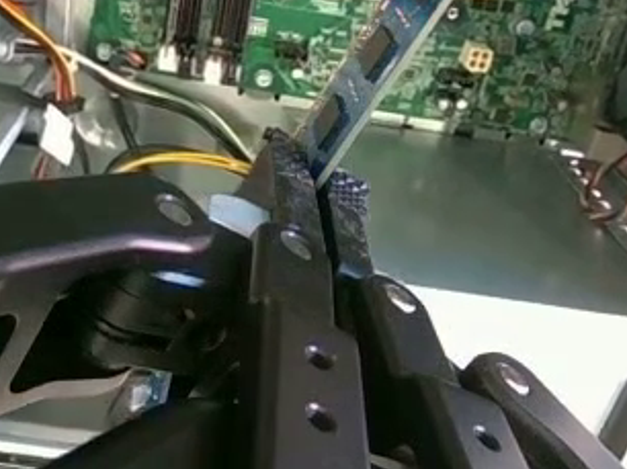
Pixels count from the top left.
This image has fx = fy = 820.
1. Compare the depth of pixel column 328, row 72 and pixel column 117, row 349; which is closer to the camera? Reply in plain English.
Of pixel column 328, row 72 and pixel column 117, row 349, the camera is closer to pixel column 117, row 349.
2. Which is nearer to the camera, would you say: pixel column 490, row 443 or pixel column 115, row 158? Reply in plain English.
Of the two, pixel column 490, row 443 and pixel column 115, row 158, the one nearest the camera is pixel column 490, row 443.
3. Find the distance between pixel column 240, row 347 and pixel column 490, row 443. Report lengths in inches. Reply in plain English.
Going straight from pixel column 240, row 347 to pixel column 490, row 443 covers 1.2 in.
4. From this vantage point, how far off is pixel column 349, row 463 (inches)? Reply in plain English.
In camera coordinates, pixel column 349, row 463 has a depth of 3.1 in.
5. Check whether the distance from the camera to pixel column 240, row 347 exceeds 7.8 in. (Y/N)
N
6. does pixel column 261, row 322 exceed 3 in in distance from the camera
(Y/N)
Y
